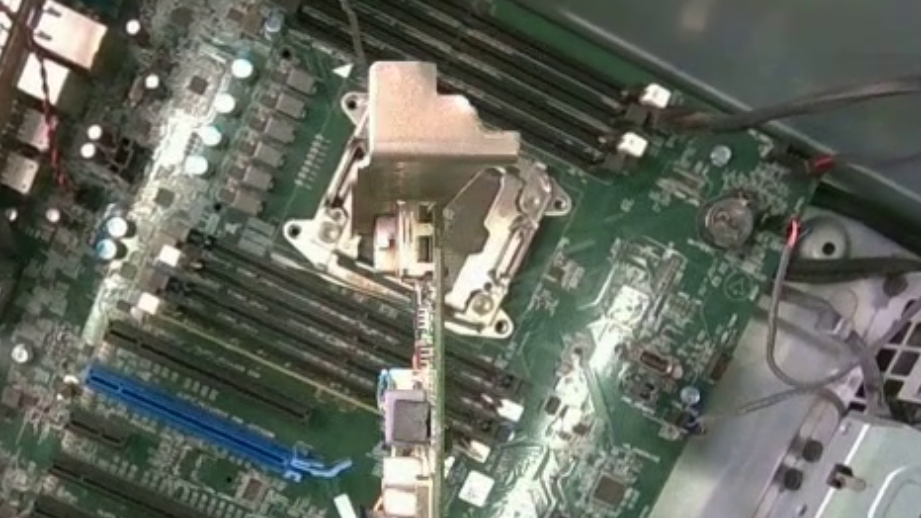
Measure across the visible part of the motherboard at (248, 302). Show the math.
True size ≈ 30.0 cm
Opposite edges: (5, 190), (660, 493)
Size in the image = √((660 - 5)² + (493 - 190)²) = 722 px
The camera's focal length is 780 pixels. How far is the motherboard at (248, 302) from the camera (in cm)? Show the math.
Distance = focal length · true size / size in the image = 780 · 30.0 / 722 = 32.4 cm
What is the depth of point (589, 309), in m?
0.326
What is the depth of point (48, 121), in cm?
27.3
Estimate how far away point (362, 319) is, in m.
0.321
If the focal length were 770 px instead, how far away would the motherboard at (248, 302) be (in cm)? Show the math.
Distance = focal length · true size / size in the image = 770 · 30.0 / 722 = 32.0 cm
